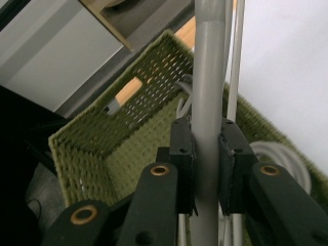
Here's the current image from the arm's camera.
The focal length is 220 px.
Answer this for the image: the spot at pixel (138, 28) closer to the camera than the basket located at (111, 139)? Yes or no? no
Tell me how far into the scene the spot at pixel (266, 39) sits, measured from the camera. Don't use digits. thirty-seven centimetres
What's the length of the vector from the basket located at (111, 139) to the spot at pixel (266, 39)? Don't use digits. thirty-three centimetres
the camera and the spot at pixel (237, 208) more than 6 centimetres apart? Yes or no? yes
